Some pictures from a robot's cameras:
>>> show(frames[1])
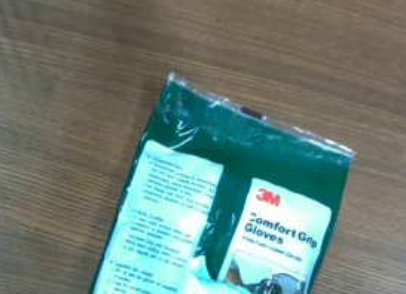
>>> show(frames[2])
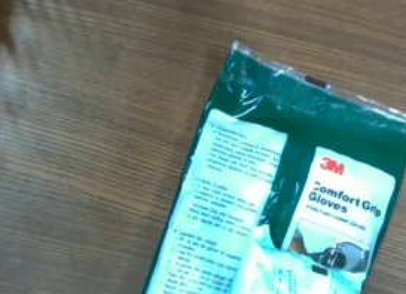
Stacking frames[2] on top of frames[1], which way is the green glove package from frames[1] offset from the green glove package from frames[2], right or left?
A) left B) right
A
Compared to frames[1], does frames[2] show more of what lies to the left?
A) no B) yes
B
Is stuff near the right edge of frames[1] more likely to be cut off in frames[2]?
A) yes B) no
A
